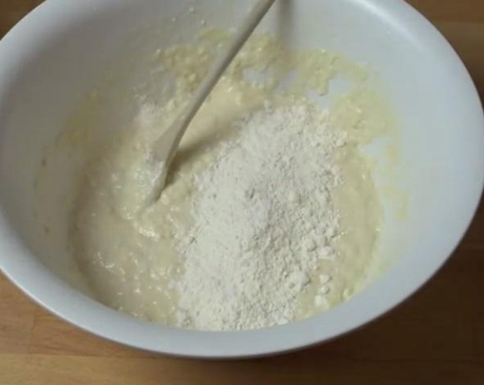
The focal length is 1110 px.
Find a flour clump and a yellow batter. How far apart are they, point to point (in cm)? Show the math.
Flour clump: at (261, 222), depth ≈ 67.5 cm
Yellow batter: at (145, 226), depth ≈ 69.1 cm
Difference across the image ≈ 7.1 cm
Depth difference = 69.1 − 67.5 = 1.6 cm
Straight-line distance = √(difference across the image² + depth difference²) = √(7.1² + 1.6²) = 7.3 cm
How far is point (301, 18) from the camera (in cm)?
71.3
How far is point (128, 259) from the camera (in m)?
0.68
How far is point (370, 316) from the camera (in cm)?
57.0
